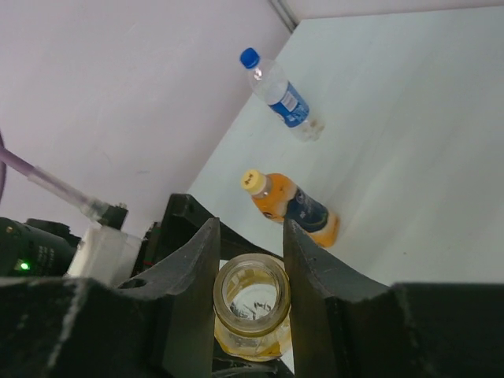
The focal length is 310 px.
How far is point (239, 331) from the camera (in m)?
0.11
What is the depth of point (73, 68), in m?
0.66
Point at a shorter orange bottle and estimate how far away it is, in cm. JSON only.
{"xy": [279, 198], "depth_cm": 41.1}
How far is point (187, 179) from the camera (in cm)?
92.8
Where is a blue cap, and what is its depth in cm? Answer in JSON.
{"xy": [249, 58], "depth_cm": 50.4}
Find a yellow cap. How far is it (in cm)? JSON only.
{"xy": [253, 180], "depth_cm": 39.1}
